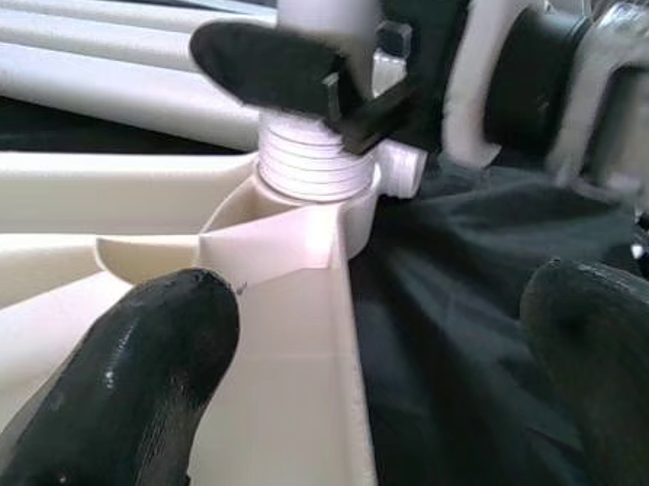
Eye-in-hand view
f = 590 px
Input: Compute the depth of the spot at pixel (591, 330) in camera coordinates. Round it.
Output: The depth is 3 inches.
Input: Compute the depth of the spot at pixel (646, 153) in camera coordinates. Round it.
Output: The depth is 7 inches.
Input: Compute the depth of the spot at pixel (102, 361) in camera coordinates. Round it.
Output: The depth is 3 inches.
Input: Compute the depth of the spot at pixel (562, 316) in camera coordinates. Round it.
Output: The depth is 3 inches.
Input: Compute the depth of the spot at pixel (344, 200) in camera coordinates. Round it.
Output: The depth is 10 inches.
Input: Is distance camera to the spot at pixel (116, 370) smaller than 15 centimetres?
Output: Yes.
